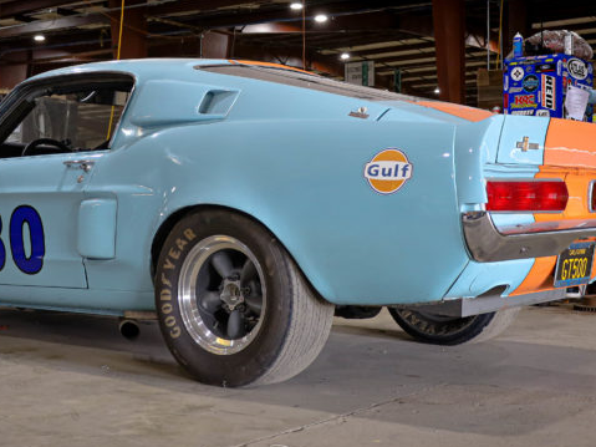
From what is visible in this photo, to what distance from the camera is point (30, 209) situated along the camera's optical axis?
151 inches

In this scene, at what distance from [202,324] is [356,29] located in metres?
15.7

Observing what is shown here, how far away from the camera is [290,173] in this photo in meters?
3.01

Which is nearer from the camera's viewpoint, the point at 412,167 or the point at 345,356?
the point at 412,167

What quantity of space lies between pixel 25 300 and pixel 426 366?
190cm

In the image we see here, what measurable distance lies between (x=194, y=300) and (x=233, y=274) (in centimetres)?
19

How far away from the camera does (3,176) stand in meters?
3.98

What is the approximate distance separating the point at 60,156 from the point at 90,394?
46.5 inches

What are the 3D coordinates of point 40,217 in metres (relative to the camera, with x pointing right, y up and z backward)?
(-1.18, 0.03, -3.79)

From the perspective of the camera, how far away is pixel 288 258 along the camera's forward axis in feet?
10.1

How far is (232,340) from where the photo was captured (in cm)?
331

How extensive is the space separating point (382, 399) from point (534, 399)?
22.6 inches

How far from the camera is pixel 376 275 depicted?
290 centimetres

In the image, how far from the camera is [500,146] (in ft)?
9.07

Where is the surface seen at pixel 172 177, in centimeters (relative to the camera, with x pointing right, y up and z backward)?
(-51, 18, -335)

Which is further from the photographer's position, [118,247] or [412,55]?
[412,55]

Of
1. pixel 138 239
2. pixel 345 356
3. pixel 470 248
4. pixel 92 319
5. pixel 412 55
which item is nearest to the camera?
pixel 470 248

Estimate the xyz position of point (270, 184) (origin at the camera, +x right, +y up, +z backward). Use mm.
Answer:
(-102, 141, -3059)

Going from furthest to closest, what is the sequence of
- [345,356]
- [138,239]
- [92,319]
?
[92,319] > [345,356] > [138,239]

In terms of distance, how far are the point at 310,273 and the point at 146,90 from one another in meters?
1.22

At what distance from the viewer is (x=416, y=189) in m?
2.76

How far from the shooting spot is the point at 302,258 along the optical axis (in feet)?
9.90

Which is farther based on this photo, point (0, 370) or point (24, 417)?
point (0, 370)
